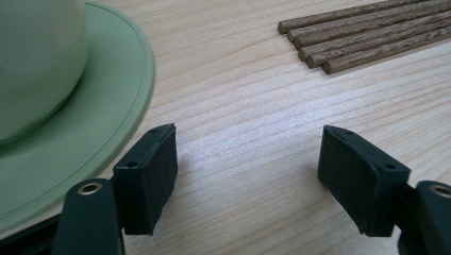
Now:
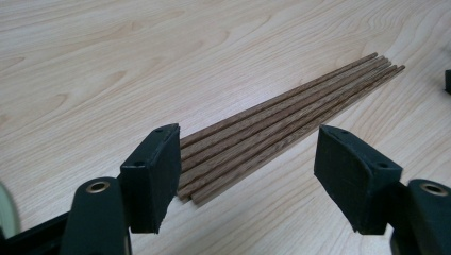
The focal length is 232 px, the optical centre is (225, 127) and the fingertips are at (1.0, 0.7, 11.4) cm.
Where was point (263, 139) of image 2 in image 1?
[408, 28]
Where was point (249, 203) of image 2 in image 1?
[391, 84]
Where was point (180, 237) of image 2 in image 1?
[311, 98]
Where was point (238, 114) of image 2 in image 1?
[376, 3]
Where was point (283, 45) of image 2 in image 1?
out of view
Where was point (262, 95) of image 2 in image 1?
out of view
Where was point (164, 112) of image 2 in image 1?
out of view
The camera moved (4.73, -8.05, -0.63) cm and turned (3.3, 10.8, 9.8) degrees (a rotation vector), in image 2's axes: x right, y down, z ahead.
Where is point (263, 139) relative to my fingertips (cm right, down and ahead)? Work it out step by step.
In image 1: (408, 28)
Lens distortion: small
Without the rotation = (408, 28) rotated by (-3.3, -10.8, -9.8) degrees = (327, 31)
Disparity in y = 31 - 139 = -108 px
Pixels from centre = 31 - 127 = -96 px
Depth = (focal length * move down - pixels from centre * move ahead) / disparity = (232 * (-8.05) - (-96) * (-0.63)) / (-108) = (-1867.6 - 60.48) / (-108) = -1928.08 / (-108) = 17.9 cm
Right of the camera = (x - centre x) * depth / focal length = (263 - 225) * 17.9 / 232 = 2.9 cm
Down from the camera = (y - centre y) * depth / focal length = (139 - 127) * 17.9 / 232 = 0.9 cm
From the fingertips = (right, down, depth) - fingertips = (2.9, 0.9, 17.9) - (1.0, 0.7, 11.4) = (1.9, 0.2, 6.5) cm
If I closed now, would that point be between the fingertips? no
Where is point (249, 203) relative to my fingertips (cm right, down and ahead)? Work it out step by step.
In image 1: (391, 84)
Lens distortion: small
Without the rotation = (391, 84) rotated by (-3.3, -10.8, -9.8) degrees = (324, 80)
Disparity in y = 80 - 203 = -123 px
Pixels from centre = 80 - 127 = -47 px
Depth = (focal length * move down - pixels from centre * move ahead) / disparity = (232 * (-8.05) - (-47) * (-0.63)) / (-123) = (-1867.6 - 29.61) / (-123) = -1897.21 / (-123) = 15.4 cm
Right of the camera = (x - centre x) * depth / focal length = (249 - 225) * 15.4 / 232 = 1.6 cm
Down from the camera = (y - centre y) * depth / focal length = (203 - 127) * 15.4 / 232 = 5.0 cm
From the fingertips = (right, down, depth) - fingertips = (1.6, 5.0, 15.4) - (1.0, 0.7, 11.4) = (0.6, 4.3, 4.0) cm
If I closed now, would that point be between the fingertips? no
